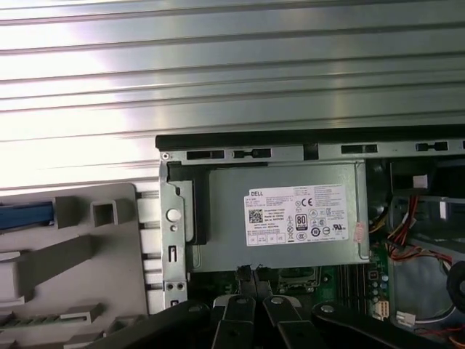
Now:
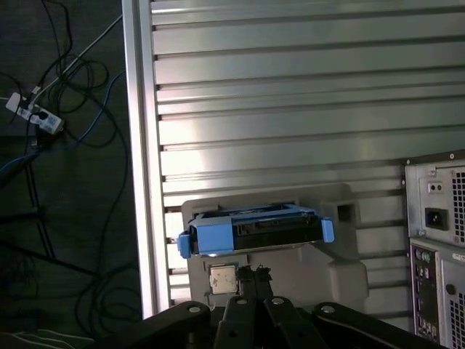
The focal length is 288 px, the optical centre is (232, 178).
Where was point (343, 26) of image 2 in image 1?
[133, 24]
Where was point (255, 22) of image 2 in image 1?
[45, 21]
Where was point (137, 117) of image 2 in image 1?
out of view
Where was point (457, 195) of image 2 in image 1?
hidden
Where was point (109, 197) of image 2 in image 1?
hidden
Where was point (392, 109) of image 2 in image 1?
[182, 107]
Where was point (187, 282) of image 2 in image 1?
out of view
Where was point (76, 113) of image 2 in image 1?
hidden
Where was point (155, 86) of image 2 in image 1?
out of view
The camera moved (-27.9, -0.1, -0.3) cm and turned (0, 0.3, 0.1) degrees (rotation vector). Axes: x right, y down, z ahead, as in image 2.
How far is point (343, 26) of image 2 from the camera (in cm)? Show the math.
Same point in image 1: (133, 24)
Lens distortion: small
Corrected for the turn = (133, 24) rotated by (0, -0.3, -0.1) degrees = (131, 24)
Parallax in x = 131 - 343 = -212 px
Pixels from centre = 131 - 232 = -101 px
Depth = (focal length * move right - pixels from centre * move ahead) / parallax = (288 * (-27.9) - (-101) * (-0.3)) / (-212) = (-8035.2 - 30.3) / (-212) = -8065.5 / (-212) = 38.0 cm
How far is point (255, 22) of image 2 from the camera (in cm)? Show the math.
Same point in image 1: (45, 21)
Lens distortion: small
Corrected for the turn = (45, 21) rotated by (0, -0.3, -0.1) degrees = (43, 21)
Parallax in x = 43 - 255 = -212 px
Pixels from centre = 43 - 232 = -189 px
Depth = (focal length * move right - pixels from centre * move ahead) / parallax = (288 * (-27.9) - (-189) * (-0.3)) / (-212) = (-8035.2 - 56.7) / (-212) = -8091.9 / (-212) = 38.2 cm
